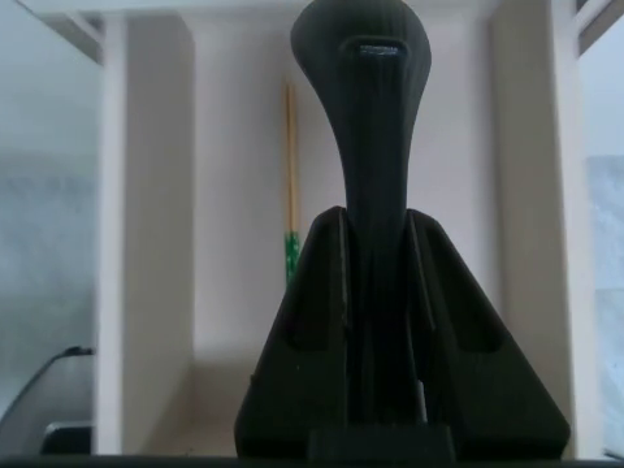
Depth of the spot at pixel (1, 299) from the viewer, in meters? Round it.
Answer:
0.89 m or so.
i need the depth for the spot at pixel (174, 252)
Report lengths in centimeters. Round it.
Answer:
It's about 42 cm away.
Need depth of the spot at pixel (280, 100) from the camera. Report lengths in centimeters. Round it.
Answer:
Its depth is about 46 cm.
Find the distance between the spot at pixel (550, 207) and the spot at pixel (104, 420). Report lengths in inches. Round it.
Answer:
Around 14 in.
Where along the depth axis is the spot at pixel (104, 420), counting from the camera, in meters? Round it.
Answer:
That's 0.32 m.
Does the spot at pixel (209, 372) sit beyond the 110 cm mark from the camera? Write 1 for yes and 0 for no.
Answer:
0
